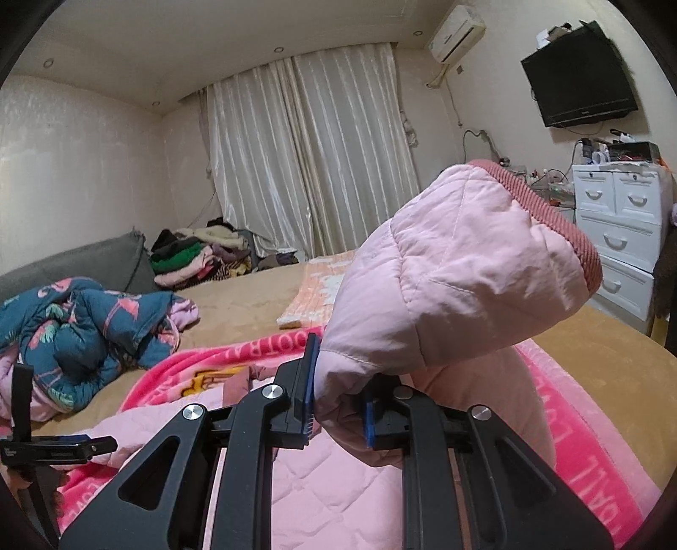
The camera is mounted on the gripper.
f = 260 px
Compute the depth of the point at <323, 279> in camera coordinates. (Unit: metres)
1.19
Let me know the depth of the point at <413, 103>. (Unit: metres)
2.33
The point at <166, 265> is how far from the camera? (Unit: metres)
1.85
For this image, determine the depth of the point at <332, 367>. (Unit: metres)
0.08
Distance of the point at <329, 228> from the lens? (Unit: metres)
2.66
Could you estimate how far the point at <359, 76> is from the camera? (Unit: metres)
2.20
